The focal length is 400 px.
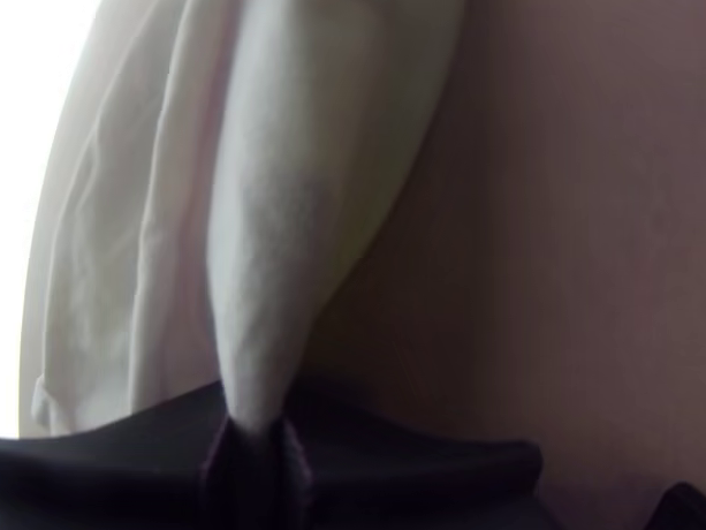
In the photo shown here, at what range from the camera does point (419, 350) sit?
8.5cm

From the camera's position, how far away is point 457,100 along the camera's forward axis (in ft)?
0.28

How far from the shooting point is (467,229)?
0.08 m

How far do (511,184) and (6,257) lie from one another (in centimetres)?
56.8

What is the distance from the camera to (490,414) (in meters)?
0.07

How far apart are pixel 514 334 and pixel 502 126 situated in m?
0.04

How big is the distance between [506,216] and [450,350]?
0.098 feet

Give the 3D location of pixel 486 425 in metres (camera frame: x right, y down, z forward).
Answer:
(0.029, 0.032, 0.074)

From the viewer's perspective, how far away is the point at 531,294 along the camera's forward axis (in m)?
0.07

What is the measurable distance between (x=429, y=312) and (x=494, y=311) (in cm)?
1.5

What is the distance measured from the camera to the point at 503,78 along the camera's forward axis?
8.0cm

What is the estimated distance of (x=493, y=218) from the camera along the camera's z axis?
80 mm

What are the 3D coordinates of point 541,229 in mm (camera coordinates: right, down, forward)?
(39, -7, 74)

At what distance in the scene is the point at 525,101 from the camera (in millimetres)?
77

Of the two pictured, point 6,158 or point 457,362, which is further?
point 6,158

